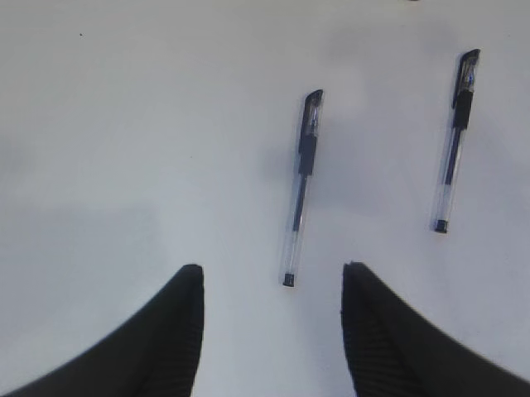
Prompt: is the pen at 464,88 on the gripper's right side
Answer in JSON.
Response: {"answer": true}

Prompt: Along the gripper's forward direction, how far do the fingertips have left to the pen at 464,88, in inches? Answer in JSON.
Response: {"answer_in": 8.9}

